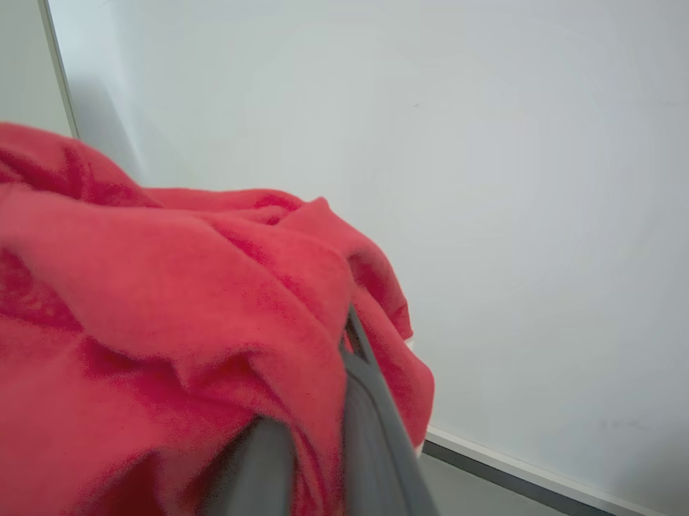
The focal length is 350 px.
depth of the surface at (442,158)
I need it in inches. Reply in plain English. Roughly 19.0 inches.
Using depth, how far is the surface at (176,53) from the surface at (626,490) in inches? Reply in plain English. I get 42.0 inches.
Is the surface at (402,223) or is the surface at (475,107) the farther one from the camera? Reply in plain English. The surface at (402,223) is further away.
The surface at (686,274) and the surface at (291,34): which one is nearer to the camera? Reply in plain English. The surface at (686,274) is nearer the lens.
Looking at this photo, is the surface at (176,53) or the surface at (626,490) farther from where the picture was taken? Reply in plain English. The surface at (176,53) is farther.
